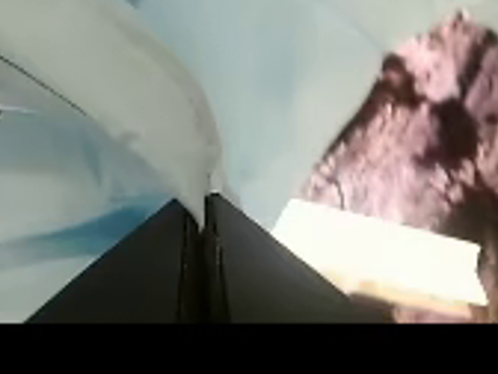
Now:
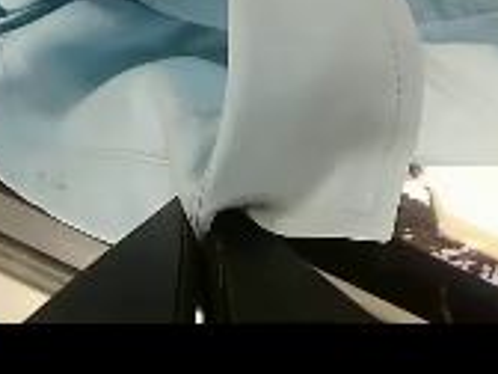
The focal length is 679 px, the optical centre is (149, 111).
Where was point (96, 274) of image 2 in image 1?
on the gripper
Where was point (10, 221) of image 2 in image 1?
out of view
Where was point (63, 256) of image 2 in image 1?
out of view
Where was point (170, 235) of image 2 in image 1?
on the gripper
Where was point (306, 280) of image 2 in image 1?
on the gripper
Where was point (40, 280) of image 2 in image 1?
out of view
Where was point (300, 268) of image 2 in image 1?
on the gripper
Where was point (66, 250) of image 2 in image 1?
out of view
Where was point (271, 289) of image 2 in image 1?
on the gripper
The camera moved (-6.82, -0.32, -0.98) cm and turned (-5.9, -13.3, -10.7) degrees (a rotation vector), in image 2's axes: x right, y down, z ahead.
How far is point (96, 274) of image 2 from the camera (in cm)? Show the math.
Match in image 1: it moves with the camera, so can't triangulate
Depth by eye ≈ 11.8 cm
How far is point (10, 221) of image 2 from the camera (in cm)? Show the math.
Match in image 1: out of view, so can't triangulate
Depth by eye ≈ 39.9 cm
